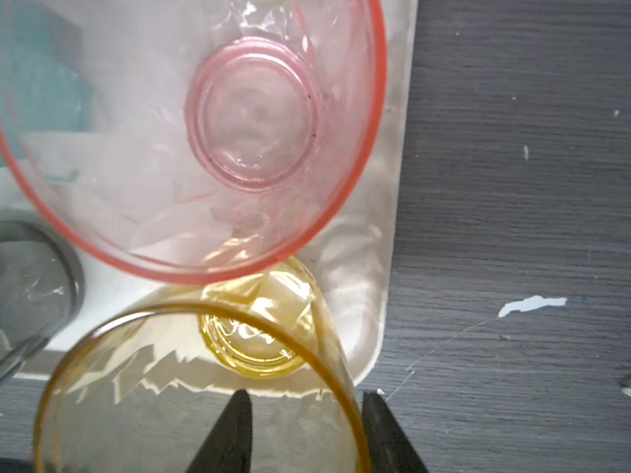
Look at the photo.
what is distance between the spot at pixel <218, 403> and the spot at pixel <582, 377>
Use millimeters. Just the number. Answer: 183
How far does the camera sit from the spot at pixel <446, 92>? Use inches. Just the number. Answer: 5.9
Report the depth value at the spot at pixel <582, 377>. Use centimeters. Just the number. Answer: 17.7
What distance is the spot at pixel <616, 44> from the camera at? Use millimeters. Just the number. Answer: 144
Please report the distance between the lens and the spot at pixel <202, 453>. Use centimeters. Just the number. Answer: 7.8
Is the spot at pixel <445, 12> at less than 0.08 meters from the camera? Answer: No.
